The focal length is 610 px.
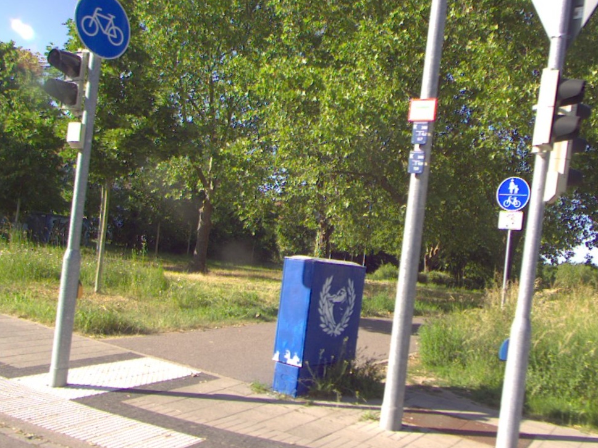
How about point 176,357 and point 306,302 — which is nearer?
point 306,302

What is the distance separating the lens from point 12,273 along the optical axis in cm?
1350

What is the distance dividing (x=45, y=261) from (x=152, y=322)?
18.5 feet

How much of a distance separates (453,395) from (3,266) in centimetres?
1082

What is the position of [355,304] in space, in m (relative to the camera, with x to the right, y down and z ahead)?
(0.65, 0.89, 6.96)

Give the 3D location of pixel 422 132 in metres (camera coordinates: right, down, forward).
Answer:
(1.12, -0.79, 5.56)

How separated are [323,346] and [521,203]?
6.01 m

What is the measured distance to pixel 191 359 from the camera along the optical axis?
7545mm

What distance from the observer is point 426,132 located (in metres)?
5.55

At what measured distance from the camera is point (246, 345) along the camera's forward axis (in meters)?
8.76

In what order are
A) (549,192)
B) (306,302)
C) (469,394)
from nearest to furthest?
(549,192), (306,302), (469,394)

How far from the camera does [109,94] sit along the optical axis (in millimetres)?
11801

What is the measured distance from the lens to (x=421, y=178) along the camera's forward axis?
5585 millimetres

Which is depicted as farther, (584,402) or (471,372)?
(471,372)

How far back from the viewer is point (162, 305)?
11.7 m

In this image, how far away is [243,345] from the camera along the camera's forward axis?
8.76 m

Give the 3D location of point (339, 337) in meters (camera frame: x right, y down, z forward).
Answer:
(0.46, 1.23, 6.77)

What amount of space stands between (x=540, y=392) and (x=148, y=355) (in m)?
4.81

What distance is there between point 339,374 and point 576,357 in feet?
10.0

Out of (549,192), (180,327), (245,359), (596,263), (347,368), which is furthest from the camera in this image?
(596,263)

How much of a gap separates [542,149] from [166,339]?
232 inches

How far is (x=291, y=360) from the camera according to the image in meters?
6.28

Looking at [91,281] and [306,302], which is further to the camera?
[91,281]
